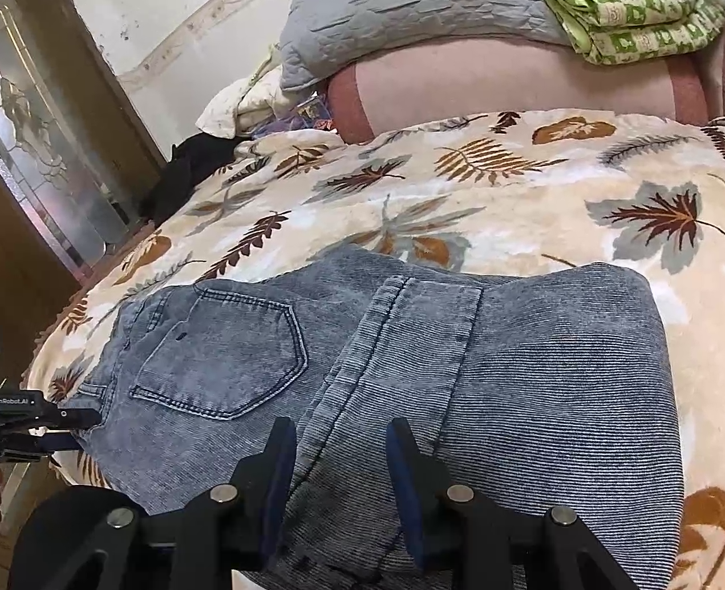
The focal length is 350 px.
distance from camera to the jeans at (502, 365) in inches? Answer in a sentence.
Its depth is about 6.2 inches.
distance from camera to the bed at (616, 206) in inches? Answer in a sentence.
Its depth is about 9.9 inches.
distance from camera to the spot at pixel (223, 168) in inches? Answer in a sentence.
Its depth is about 32.3 inches.
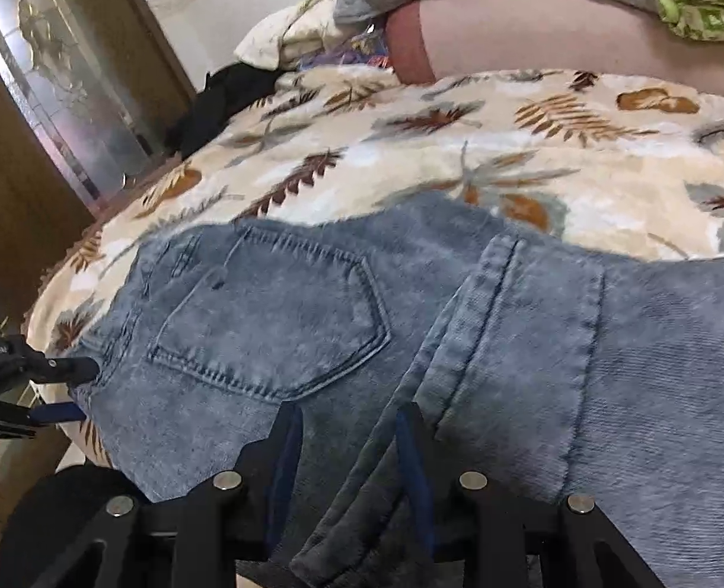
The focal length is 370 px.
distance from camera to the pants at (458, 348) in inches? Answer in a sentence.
Its depth is about 6.1 inches.
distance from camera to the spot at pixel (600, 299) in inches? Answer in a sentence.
Its depth is about 6.0 inches.
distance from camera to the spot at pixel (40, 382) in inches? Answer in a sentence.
Its depth is about 6.9 inches.
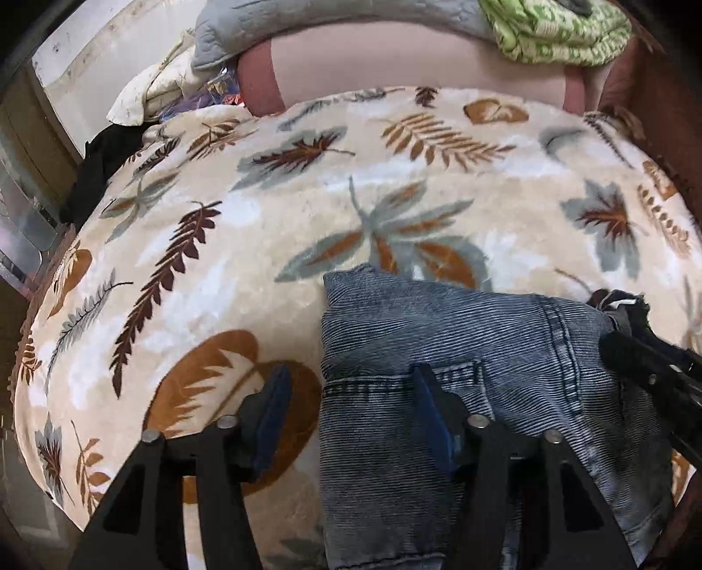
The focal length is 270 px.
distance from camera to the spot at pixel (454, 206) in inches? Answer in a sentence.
Its depth is about 8.2 inches.
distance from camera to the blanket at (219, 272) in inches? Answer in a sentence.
Its depth is about 8.2 inches.
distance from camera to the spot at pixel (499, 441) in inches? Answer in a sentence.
Its depth is about 2.5 inches.
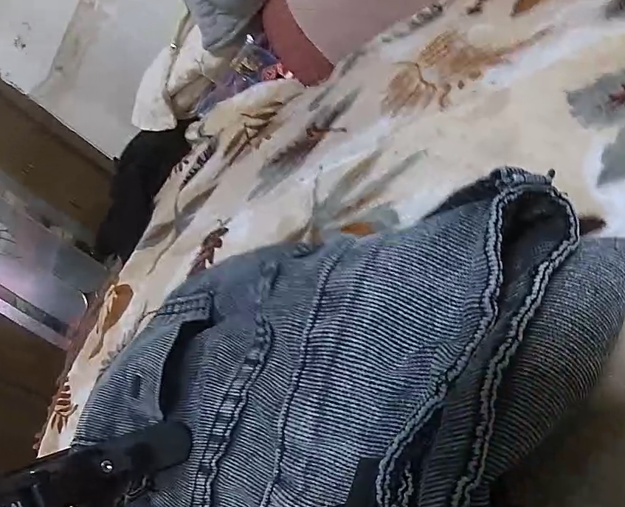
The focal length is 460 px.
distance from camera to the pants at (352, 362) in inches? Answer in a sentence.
Its depth is about 5.2 inches.
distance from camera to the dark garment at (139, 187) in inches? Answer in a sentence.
Its depth is about 35.7 inches.
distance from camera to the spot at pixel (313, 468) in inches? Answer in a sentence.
Its depth is about 4.9 inches.
